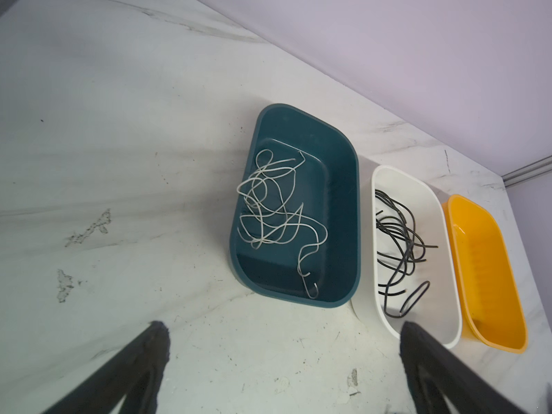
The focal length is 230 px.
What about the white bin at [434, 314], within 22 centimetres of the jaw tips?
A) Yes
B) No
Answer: B)
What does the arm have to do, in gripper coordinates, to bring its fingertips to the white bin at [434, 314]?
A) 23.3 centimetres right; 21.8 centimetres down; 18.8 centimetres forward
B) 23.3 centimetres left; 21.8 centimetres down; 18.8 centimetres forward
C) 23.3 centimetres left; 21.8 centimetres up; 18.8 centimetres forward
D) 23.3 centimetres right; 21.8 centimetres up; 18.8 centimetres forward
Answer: A)
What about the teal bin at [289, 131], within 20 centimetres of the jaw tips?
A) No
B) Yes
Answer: A)
